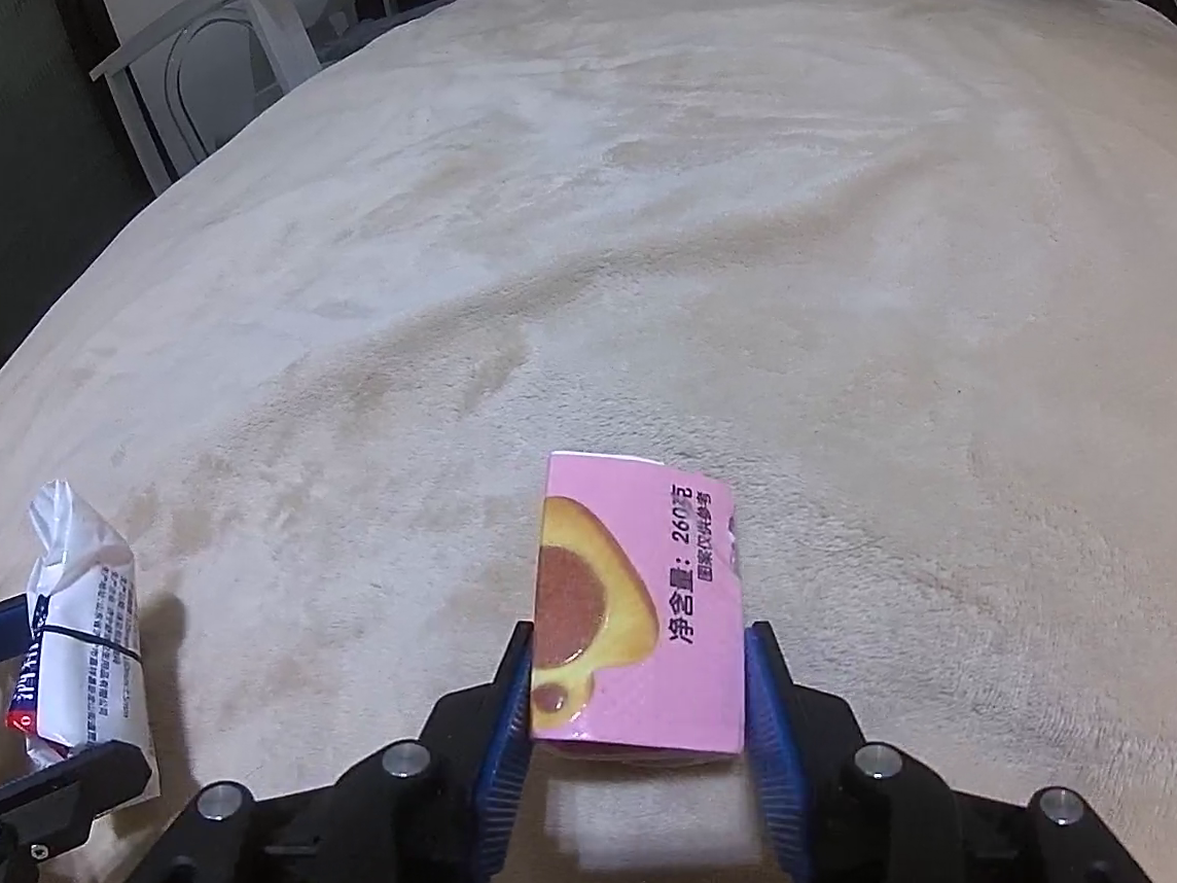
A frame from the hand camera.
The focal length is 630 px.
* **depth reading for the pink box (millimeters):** 110
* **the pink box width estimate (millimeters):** 40
